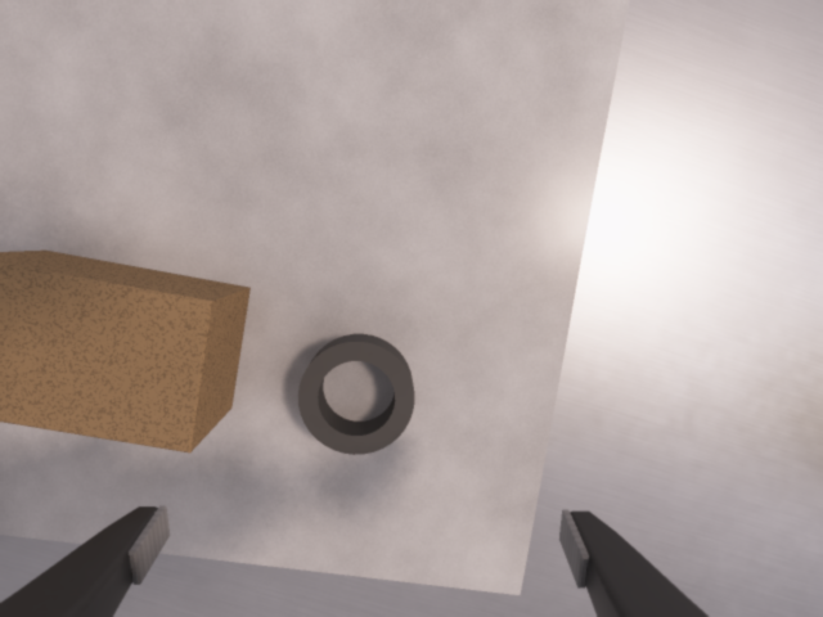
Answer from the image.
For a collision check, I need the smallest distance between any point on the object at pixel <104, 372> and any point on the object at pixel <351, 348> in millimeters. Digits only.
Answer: 30
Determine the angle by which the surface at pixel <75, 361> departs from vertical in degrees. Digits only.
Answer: 90
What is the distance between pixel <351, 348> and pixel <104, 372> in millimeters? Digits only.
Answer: 89
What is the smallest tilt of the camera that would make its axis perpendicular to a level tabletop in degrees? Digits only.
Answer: 8
